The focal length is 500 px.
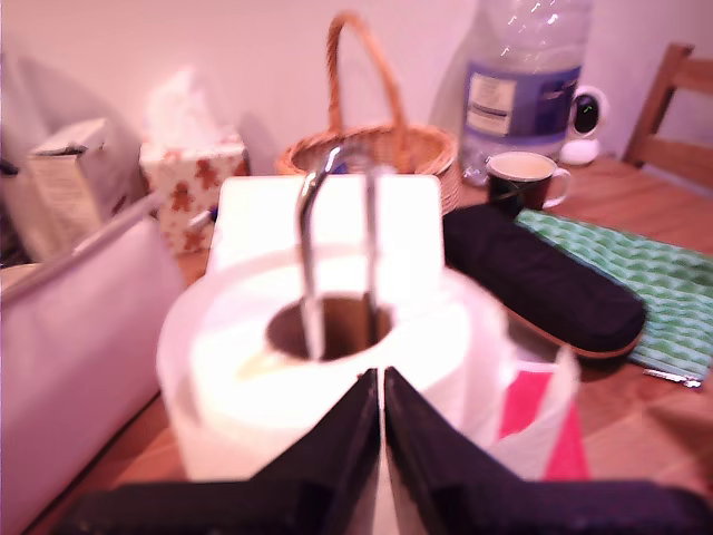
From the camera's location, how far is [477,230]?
21.21 inches

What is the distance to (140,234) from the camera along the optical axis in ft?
1.340

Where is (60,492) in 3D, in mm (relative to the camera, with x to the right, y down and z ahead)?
(-211, 151, 350)

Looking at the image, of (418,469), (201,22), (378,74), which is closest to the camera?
(418,469)

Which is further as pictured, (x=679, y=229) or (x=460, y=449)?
(x=679, y=229)

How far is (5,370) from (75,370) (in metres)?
0.043

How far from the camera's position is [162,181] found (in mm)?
569

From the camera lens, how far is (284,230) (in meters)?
0.484

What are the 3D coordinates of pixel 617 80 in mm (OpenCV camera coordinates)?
(425, -323, 850)

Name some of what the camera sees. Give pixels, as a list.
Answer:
- paper towel roll (334,368)
- metallic stand (306,229)

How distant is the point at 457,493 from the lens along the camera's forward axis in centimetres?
6.0

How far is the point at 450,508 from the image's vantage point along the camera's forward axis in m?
0.063

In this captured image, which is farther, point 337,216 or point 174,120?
point 174,120

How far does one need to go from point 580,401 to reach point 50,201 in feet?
1.800

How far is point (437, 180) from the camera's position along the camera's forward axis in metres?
0.503

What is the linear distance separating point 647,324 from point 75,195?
0.577 m

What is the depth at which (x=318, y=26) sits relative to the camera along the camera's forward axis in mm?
637

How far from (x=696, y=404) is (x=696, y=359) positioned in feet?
0.140
